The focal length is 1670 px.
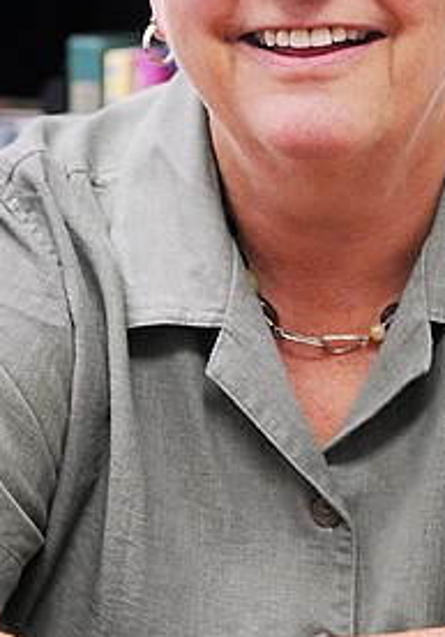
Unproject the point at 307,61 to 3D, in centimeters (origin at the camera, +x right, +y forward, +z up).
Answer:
(7, 135, 21)

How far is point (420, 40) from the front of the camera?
1.35 metres

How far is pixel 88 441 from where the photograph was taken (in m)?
1.42

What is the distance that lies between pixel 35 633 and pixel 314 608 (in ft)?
0.81

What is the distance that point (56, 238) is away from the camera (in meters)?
1.46

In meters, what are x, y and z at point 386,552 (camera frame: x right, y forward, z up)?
(0.14, 1.41, -0.20)

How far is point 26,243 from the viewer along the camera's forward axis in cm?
145

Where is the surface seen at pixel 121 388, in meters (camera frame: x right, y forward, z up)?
(-0.08, 1.42, -0.06)

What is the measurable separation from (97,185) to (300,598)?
0.42 m

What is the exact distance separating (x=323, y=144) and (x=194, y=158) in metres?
0.21

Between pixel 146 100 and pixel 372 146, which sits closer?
pixel 372 146

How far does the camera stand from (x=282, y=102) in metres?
1.34

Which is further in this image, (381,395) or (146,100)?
(146,100)

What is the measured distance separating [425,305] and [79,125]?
391mm

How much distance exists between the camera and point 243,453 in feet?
4.67

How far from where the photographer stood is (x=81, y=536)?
4.71ft

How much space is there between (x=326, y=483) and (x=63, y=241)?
309mm

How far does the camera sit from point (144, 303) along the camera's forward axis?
144 centimetres

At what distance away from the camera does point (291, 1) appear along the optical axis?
1.33m

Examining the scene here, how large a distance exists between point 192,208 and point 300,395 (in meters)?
0.19
